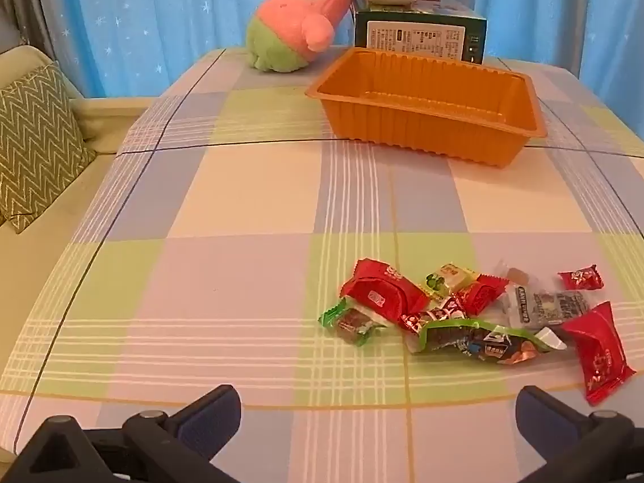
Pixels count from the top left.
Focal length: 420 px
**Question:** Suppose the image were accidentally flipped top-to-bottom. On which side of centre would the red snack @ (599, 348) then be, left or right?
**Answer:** right

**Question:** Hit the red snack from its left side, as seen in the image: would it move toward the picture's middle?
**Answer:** no

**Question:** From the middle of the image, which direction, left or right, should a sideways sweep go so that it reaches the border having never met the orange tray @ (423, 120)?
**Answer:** left

